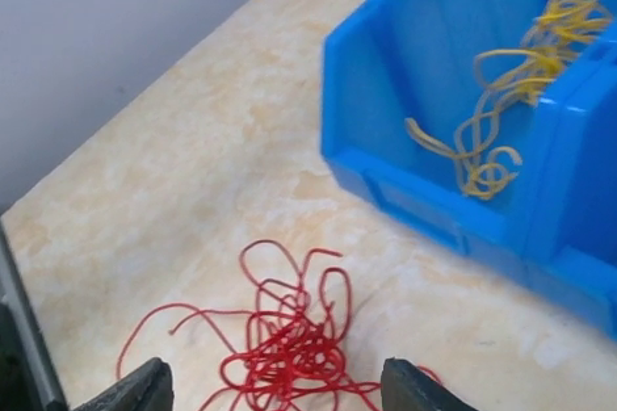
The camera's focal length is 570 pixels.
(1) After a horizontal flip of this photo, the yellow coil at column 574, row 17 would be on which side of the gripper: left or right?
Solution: left
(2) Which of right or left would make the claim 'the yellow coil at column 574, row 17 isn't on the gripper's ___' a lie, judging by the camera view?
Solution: right
